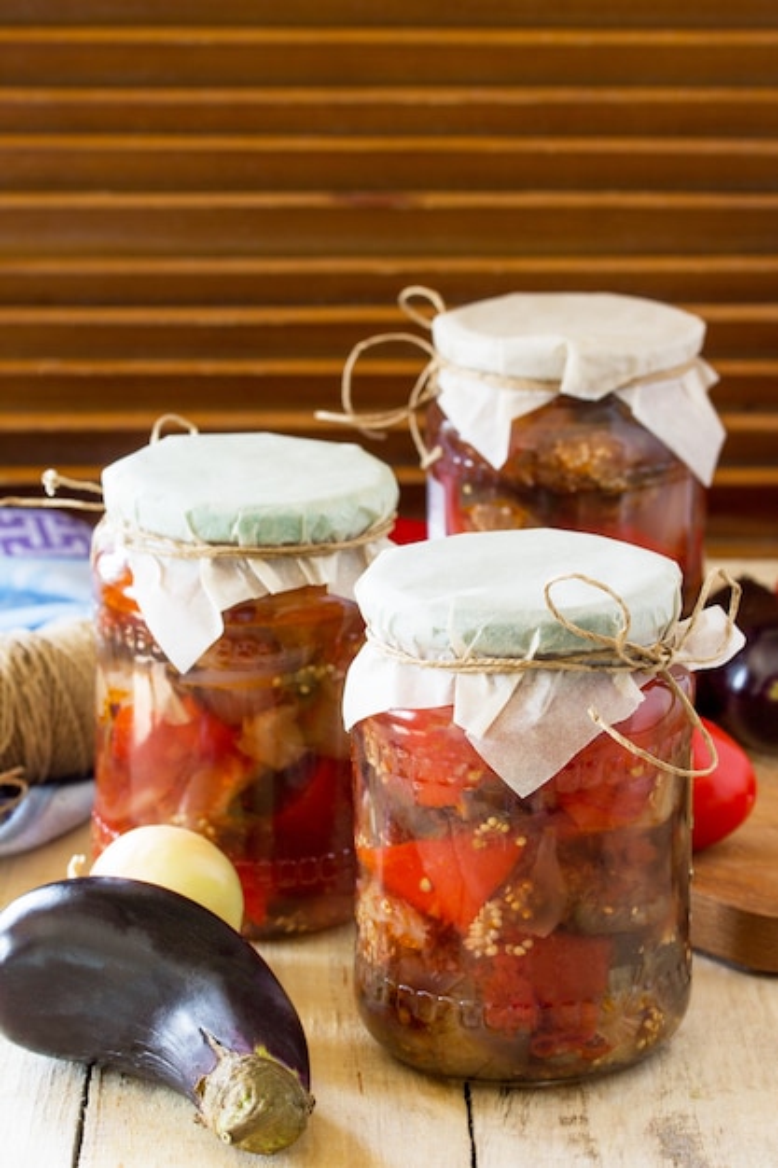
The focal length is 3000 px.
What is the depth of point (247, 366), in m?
1.21
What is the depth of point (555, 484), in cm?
94.7
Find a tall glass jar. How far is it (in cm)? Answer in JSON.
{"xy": [521, 806], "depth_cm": 78.3}
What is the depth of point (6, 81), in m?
1.18
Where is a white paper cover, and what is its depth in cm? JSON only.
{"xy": [486, 622], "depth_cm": 76.8}
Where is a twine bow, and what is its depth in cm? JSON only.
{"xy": [611, 659], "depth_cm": 77.7}
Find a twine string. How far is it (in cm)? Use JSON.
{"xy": [431, 377], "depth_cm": 104.1}
